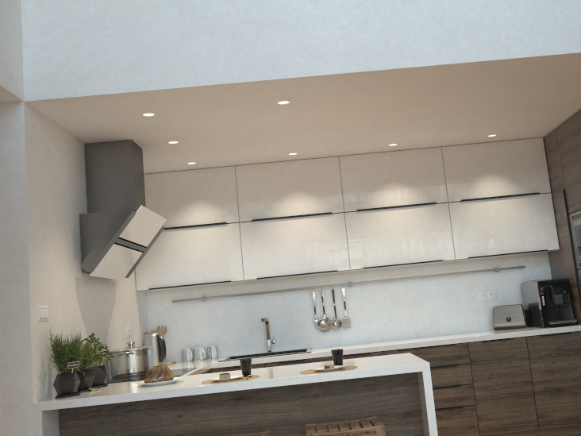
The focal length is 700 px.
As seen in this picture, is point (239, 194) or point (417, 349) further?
point (239, 194)

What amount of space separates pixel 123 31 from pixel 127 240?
149 cm

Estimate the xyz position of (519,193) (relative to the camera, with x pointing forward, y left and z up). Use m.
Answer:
(5.70, -1.89, 0.20)

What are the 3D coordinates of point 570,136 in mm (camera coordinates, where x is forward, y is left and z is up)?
(5163, -2105, 609)

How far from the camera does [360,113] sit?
458cm

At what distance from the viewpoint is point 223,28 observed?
150 inches

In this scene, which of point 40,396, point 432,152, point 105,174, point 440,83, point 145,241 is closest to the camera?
point 40,396

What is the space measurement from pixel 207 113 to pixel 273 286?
2146 millimetres

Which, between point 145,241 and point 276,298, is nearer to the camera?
point 145,241

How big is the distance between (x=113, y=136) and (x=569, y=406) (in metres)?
3.82

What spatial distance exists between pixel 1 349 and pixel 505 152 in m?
4.04

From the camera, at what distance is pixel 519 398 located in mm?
5244

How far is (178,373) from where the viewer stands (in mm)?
4523

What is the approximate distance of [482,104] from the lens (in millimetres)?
4590

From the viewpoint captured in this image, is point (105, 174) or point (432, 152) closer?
point (105, 174)

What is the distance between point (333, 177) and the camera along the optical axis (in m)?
5.79

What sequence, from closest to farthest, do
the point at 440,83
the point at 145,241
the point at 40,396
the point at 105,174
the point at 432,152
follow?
1. the point at 40,396
2. the point at 440,83
3. the point at 105,174
4. the point at 145,241
5. the point at 432,152

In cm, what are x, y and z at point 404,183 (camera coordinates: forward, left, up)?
(575, -94, 28)

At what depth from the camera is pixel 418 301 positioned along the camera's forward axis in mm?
5942

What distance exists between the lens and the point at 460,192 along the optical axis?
5.72 m

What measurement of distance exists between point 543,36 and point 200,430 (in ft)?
9.17

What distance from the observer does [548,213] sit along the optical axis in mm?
5674

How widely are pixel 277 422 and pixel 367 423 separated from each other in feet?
1.75
